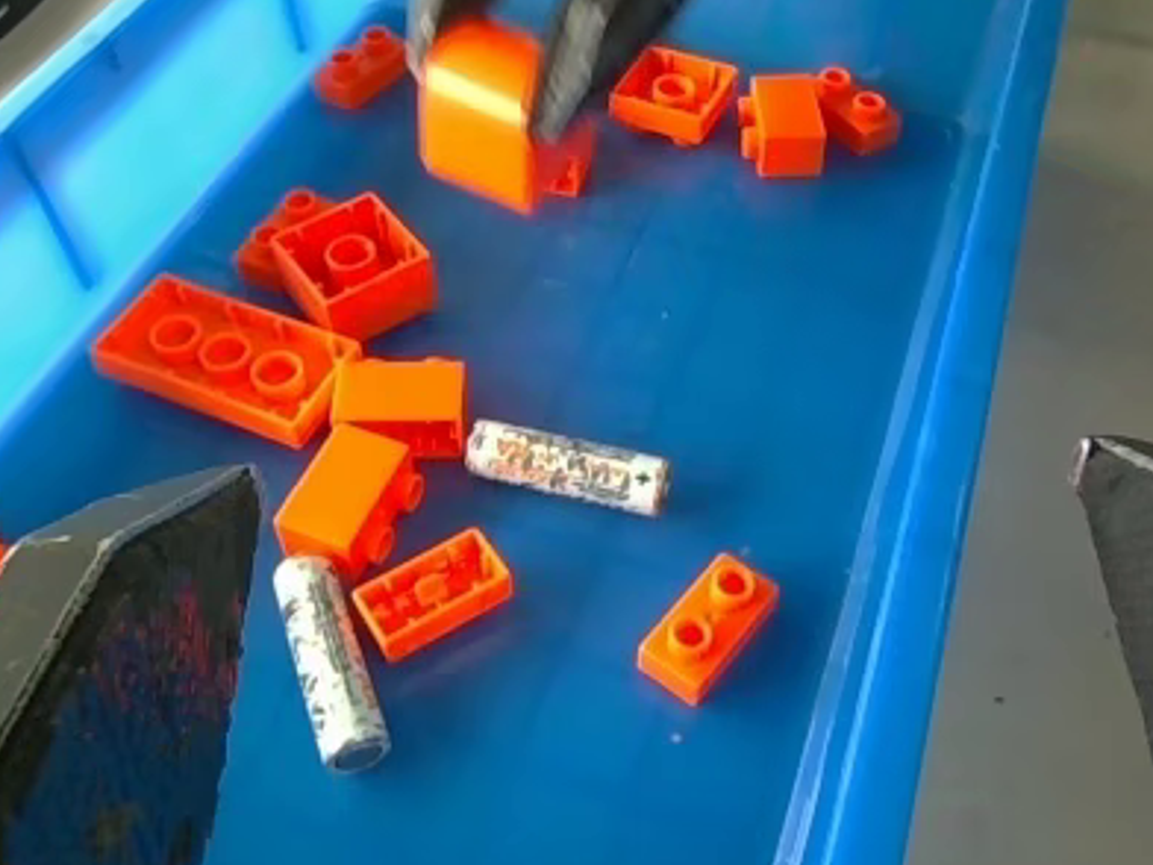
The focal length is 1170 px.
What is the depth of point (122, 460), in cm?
27.5
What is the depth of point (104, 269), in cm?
30.2
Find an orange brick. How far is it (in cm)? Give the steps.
Position in the image: (689, 651)
Edges: (663, 683), (750, 572)
Size in pixels = √((750 − 663)² + (683 − 572)²) = 141 px
True size ≈ 2.9 cm
Depth = focal length × true size ÷ size in pixels = 1170 × 2.9 ÷ 141 = 24.1 cm
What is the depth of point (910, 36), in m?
0.336
